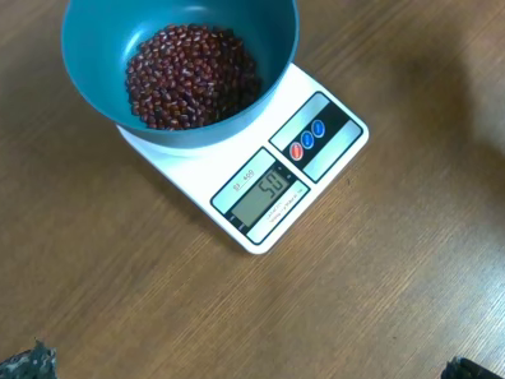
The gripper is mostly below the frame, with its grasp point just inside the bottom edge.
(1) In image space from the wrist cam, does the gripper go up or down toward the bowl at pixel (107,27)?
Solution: up
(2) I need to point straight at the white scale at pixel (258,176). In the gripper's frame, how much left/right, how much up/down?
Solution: right 3mm and down 41mm
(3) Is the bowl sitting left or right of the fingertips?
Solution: left
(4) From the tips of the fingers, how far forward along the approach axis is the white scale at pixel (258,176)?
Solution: roughly 263mm
